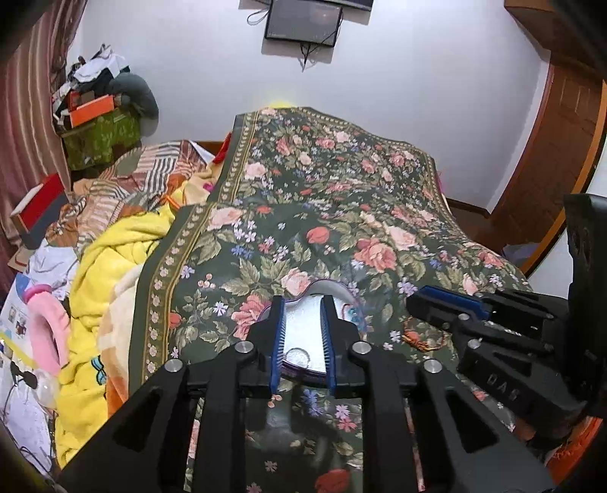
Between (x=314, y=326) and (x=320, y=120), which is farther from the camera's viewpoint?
(x=320, y=120)

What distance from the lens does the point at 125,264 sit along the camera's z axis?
0.922ft

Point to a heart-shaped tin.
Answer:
[327, 289]

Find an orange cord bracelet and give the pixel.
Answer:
(421, 338)

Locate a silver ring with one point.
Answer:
(298, 357)

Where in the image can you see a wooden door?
(562, 152)

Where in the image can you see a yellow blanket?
(99,273)

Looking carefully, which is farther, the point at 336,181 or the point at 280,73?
the point at 280,73

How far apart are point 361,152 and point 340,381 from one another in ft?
2.39

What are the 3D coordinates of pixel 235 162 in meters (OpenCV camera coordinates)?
(-0.168, -0.196, 0.520)

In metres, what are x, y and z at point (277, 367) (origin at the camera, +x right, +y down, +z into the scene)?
(-0.009, 0.044, 0.074)

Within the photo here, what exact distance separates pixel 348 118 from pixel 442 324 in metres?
1.52

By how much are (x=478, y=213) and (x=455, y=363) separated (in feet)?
7.81

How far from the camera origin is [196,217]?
1.045 ft

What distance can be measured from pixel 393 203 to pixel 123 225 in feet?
1.75

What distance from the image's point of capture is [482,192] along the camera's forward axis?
1752 millimetres

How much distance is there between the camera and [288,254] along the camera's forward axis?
0.921ft

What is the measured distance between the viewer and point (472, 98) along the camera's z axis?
3.736 feet

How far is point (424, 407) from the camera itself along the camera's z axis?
0.173 feet

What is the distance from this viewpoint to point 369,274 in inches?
10.39

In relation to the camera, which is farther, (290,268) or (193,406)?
(290,268)

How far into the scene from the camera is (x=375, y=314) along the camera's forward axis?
24.5 cm
